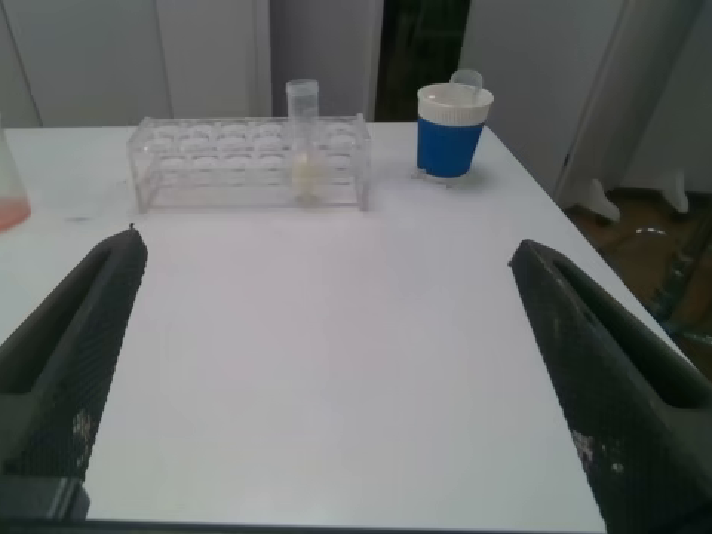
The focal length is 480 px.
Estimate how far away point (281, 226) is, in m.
0.474
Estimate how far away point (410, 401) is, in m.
0.311
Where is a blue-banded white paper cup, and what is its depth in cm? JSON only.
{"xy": [456, 103], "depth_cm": 50.8}
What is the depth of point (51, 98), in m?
1.398
